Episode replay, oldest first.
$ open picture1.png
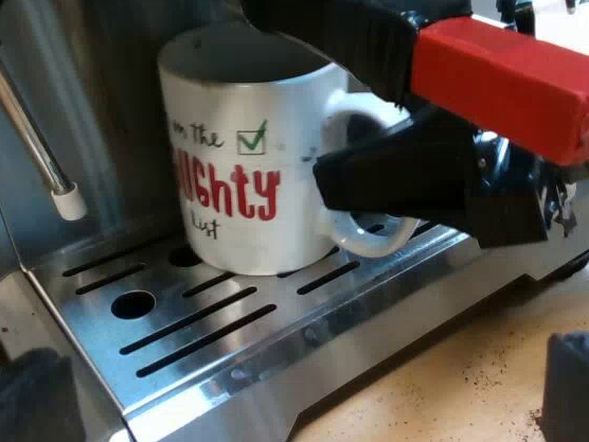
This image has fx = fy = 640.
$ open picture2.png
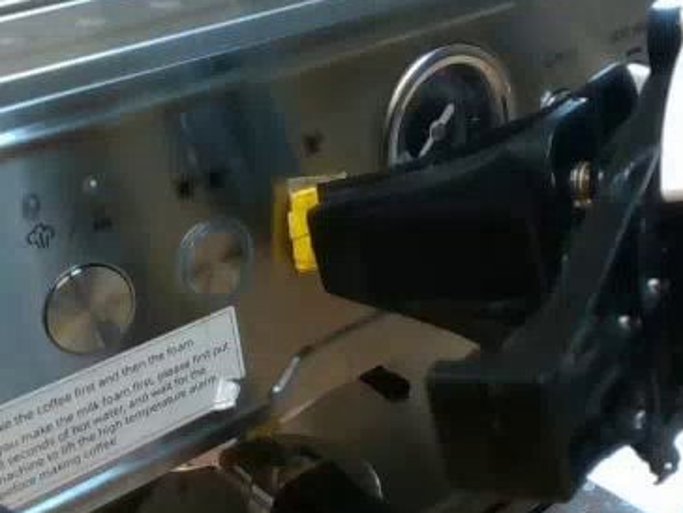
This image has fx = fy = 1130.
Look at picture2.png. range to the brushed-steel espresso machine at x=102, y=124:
22.9 cm
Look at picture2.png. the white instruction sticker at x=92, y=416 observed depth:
24.7 cm
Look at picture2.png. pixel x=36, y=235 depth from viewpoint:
22.6 cm
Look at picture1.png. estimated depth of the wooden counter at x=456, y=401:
30.0 cm
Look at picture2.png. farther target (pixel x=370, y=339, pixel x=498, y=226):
Pixel x=370, y=339
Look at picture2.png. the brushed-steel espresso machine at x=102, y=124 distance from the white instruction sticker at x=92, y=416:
6.2 cm
